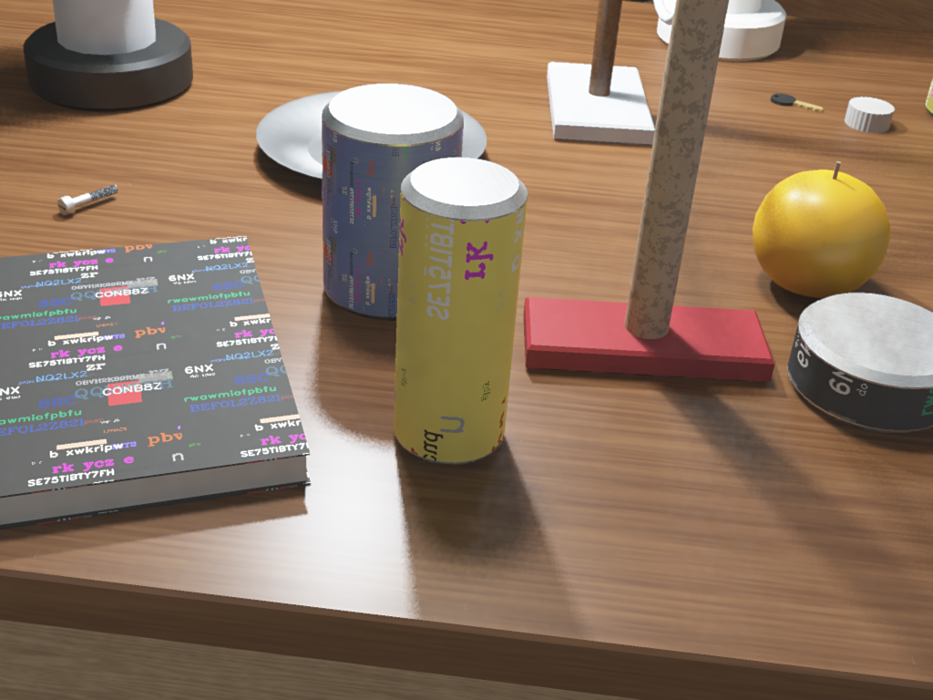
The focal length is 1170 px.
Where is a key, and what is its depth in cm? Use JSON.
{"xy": [792, 101], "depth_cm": 94.4}
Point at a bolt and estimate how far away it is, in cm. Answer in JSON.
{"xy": [71, 204], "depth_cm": 71.6}
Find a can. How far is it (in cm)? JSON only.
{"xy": [456, 307], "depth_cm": 49.1}
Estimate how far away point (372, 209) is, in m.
0.602
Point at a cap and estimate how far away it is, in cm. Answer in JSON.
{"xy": [869, 115], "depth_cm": 90.0}
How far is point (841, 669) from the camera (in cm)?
45.5
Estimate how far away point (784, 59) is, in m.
1.035
